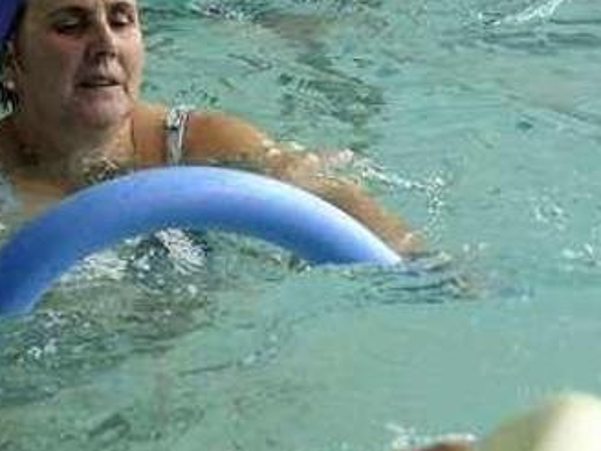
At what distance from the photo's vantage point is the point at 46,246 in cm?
672

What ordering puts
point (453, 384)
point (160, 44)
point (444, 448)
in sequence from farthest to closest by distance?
point (160, 44) > point (453, 384) > point (444, 448)

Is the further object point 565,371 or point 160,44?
point 160,44

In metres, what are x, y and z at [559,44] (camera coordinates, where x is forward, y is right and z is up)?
(9.95, 0.83, 0.58)

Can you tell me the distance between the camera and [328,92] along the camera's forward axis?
9.37 meters

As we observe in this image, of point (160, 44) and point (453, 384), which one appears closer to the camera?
point (453, 384)

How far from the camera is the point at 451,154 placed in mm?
8919

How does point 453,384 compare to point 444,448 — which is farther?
point 453,384

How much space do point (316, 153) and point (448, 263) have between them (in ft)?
3.27

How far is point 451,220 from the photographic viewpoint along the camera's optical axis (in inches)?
329

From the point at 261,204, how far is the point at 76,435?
70cm

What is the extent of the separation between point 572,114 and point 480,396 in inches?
89.6

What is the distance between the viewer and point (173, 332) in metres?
7.53

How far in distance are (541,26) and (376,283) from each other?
9.16 ft

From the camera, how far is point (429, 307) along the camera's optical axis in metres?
7.55

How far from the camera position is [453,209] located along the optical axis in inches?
332

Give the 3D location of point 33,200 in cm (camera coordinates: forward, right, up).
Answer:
(769, -65, 6)

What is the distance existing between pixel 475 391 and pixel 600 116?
2268mm

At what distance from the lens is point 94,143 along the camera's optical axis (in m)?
7.66

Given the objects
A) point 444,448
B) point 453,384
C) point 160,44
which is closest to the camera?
point 444,448

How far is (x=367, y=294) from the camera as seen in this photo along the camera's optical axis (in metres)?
7.54

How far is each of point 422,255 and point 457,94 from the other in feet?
6.09

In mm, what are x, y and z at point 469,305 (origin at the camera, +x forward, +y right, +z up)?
(7588, 412, -194)
